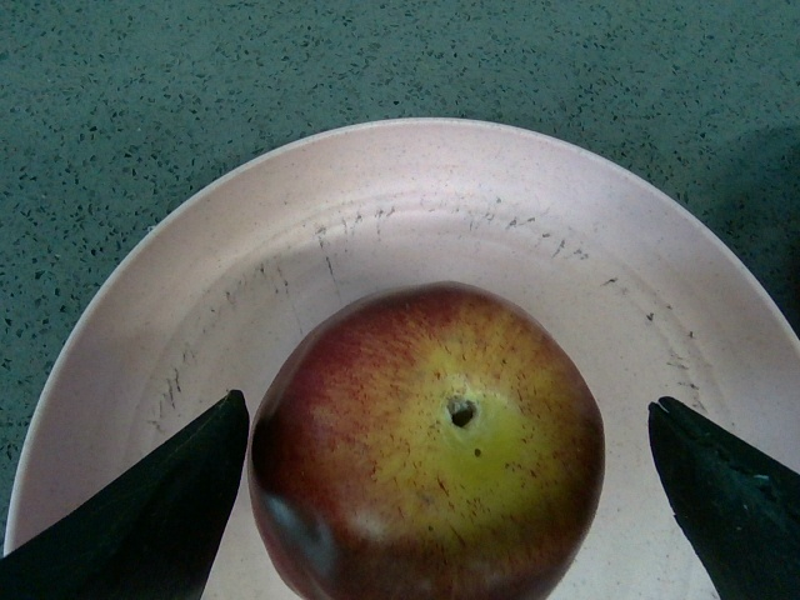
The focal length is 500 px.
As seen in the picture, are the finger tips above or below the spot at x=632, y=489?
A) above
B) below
A) above
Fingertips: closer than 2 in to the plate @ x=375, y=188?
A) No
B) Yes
A) No
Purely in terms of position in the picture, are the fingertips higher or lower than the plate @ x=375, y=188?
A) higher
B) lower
B) lower
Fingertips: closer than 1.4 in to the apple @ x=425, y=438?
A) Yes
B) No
A) Yes
